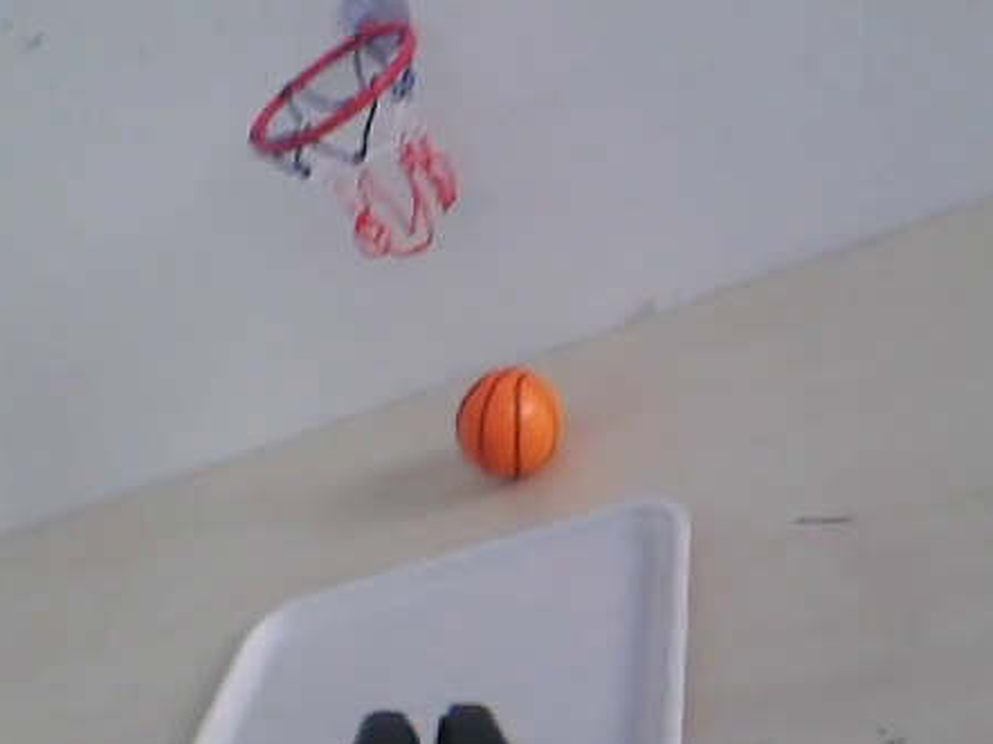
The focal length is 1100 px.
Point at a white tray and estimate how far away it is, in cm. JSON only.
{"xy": [553, 628], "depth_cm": 50.5}
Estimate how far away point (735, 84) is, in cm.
60.0
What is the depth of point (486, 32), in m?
0.62
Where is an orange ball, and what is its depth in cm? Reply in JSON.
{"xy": [508, 416], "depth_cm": 58.4}
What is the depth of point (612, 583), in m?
0.51
